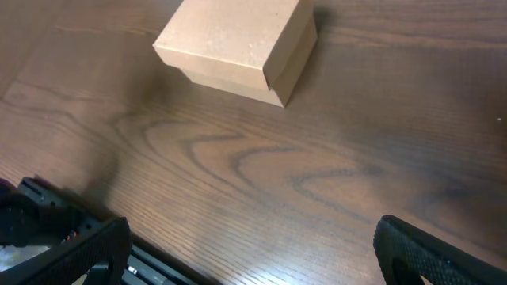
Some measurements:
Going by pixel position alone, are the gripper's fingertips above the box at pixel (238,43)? no
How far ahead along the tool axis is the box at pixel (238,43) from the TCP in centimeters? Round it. 28
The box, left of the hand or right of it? left
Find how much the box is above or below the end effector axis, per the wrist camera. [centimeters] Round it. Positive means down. -5
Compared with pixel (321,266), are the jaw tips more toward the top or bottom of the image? top
